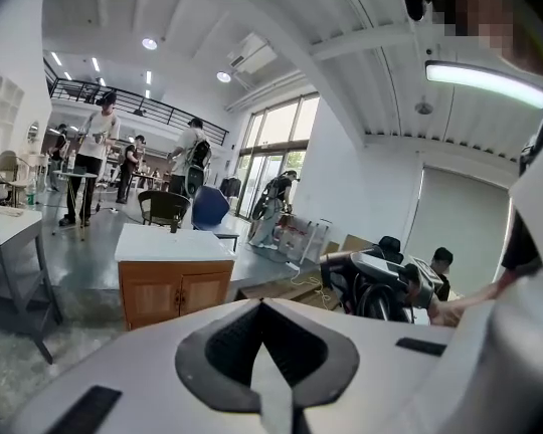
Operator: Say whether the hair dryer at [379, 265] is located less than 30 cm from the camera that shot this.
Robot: Yes
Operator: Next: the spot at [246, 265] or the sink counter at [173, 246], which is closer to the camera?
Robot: It's the sink counter at [173, 246].
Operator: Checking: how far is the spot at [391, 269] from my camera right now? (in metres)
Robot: Close to 0.184 m.
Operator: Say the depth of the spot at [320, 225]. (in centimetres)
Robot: Roughly 257.2 cm from the viewpoint.
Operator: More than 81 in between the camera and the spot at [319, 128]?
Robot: Yes
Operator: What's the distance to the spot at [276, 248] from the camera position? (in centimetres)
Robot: Its depth is about 291.5 cm.
